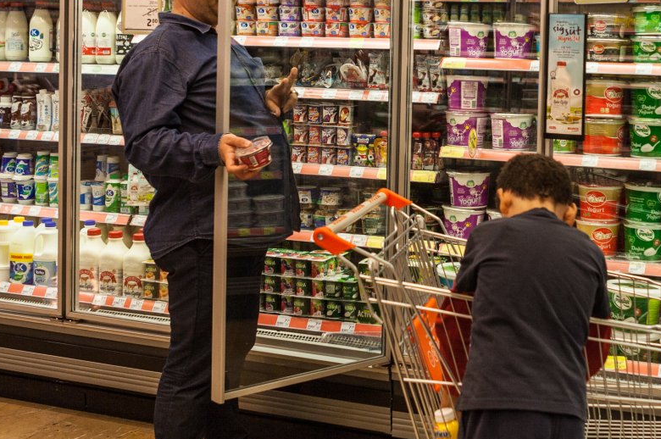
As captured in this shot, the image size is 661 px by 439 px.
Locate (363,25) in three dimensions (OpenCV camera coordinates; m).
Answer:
(0.13, -0.77, 3.96)

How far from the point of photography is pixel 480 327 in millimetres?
2275

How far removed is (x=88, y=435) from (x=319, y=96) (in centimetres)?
171

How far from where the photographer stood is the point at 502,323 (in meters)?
2.24

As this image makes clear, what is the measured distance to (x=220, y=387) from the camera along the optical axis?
3401 millimetres

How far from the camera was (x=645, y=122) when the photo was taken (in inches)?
142

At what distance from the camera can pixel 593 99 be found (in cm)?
367

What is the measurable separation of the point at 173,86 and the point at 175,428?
1.14m

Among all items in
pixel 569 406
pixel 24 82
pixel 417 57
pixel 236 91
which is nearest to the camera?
pixel 569 406

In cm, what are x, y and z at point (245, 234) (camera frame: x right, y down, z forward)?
(-28, 5, 346)

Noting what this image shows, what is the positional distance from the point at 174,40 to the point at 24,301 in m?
1.90

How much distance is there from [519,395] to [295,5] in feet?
7.54

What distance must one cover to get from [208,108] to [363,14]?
845 millimetres

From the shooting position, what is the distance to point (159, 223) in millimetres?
3557

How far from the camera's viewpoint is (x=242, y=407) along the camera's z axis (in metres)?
4.26

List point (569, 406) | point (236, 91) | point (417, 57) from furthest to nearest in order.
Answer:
point (417, 57) → point (236, 91) → point (569, 406)

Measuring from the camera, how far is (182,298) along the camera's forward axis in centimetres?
354

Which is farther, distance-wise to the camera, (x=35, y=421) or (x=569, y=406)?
(x=35, y=421)

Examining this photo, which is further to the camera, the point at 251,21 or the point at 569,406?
the point at 251,21

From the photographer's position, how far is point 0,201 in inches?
199

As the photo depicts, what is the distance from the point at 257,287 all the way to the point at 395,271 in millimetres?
1219

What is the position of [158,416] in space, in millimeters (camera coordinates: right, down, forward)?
(-569, 657, 3563)
